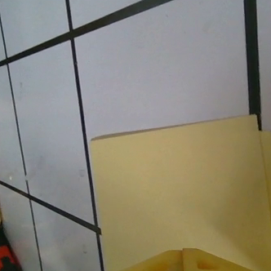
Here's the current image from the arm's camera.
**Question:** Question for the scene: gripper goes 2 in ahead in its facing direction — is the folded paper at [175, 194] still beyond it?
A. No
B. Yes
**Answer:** A

